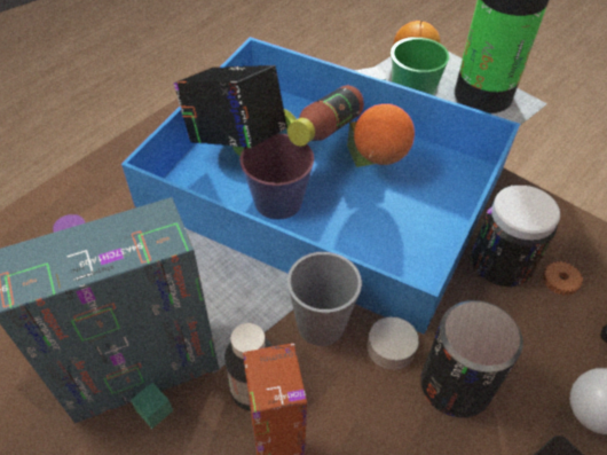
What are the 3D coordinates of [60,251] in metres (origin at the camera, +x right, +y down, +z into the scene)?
(-0.192, 0.019, 0.468)

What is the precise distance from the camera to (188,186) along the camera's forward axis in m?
0.799

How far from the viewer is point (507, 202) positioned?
0.653 meters

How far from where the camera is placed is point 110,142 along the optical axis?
2.810ft

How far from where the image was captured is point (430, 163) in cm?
83.3

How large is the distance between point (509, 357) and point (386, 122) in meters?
0.322

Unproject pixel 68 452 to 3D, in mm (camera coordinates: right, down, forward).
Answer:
(-230, 219, 569)

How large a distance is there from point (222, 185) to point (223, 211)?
4.86 inches

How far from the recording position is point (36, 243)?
473mm

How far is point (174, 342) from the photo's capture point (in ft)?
1.820

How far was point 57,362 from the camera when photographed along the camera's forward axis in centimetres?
50.3

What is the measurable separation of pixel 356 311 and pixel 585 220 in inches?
12.96

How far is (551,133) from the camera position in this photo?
2315 mm

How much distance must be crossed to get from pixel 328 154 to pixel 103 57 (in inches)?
81.05

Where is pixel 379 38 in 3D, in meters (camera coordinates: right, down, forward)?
(0.333, -0.828, 2.707)

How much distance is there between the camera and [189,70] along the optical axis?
2.543 m

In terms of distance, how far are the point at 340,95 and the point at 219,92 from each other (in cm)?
16.7

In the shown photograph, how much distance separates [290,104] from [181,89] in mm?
210
